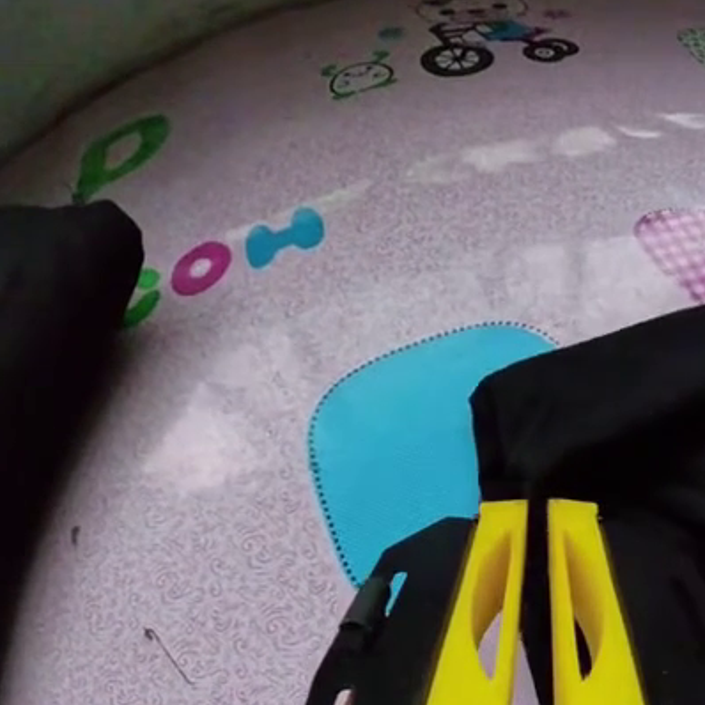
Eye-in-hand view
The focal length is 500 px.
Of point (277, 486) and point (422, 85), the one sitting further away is point (422, 85).
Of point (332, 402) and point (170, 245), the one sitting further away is point (170, 245).
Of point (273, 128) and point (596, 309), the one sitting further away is point (273, 128).
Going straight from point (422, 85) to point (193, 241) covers 17.5 cm.
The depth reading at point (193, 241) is 29.8 cm.
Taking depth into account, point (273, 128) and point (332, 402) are 21.2 cm apart.
